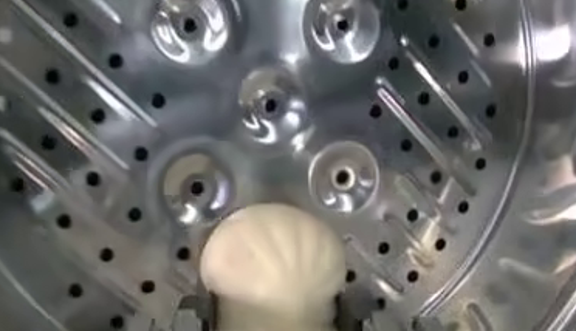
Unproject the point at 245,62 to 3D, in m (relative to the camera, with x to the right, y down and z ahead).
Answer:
(-0.020, -0.046, 0.229)

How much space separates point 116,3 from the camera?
8.26 inches

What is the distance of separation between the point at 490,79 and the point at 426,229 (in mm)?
83

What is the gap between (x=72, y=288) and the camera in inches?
8.44

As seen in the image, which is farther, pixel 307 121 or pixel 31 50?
pixel 307 121

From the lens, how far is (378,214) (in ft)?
0.843

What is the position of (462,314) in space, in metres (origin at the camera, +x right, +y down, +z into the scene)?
(0.085, 0.074, 0.253)

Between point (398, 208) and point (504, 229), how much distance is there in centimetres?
5.7

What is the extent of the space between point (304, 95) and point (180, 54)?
60mm

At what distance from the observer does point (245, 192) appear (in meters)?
0.236

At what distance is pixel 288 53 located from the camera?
234mm

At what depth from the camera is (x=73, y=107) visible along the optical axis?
21.0 centimetres

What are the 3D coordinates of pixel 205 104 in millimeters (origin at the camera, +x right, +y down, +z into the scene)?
(-37, -27, 225)

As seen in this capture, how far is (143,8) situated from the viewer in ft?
0.699

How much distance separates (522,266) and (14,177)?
23.3 centimetres

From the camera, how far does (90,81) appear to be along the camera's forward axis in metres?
0.211

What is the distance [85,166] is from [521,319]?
0.200 m

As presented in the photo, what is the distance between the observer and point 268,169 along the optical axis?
0.238 meters

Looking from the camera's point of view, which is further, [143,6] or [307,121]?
[307,121]

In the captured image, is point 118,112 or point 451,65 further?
point 451,65

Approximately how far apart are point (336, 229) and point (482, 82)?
0.347 feet
